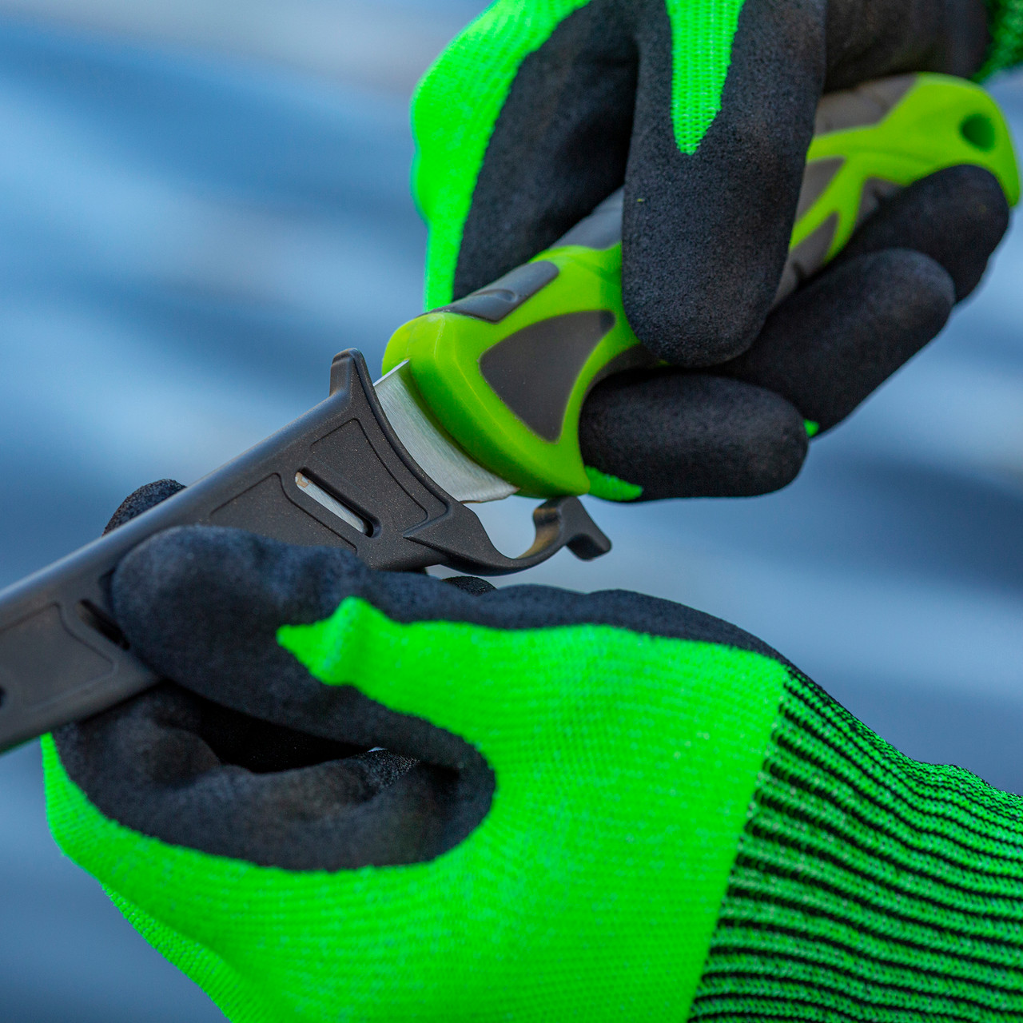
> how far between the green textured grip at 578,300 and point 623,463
Roughly 3.7 centimeters.
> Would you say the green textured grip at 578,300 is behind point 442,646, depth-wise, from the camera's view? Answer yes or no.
Yes
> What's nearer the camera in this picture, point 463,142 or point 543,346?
Going with point 543,346.
